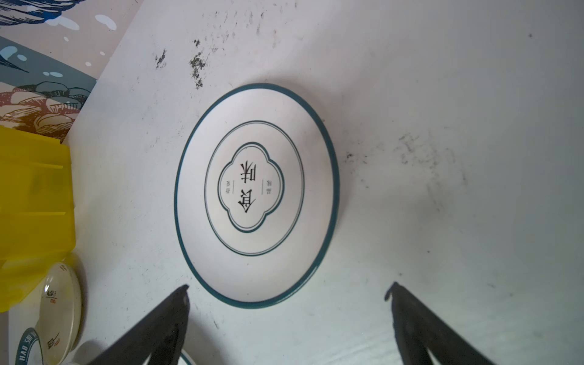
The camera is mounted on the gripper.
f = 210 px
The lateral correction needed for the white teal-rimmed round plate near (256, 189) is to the left.
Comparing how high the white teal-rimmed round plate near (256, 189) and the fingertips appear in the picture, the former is higher.
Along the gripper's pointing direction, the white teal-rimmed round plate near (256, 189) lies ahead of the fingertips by 108 mm.
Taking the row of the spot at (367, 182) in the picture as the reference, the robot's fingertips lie below it.
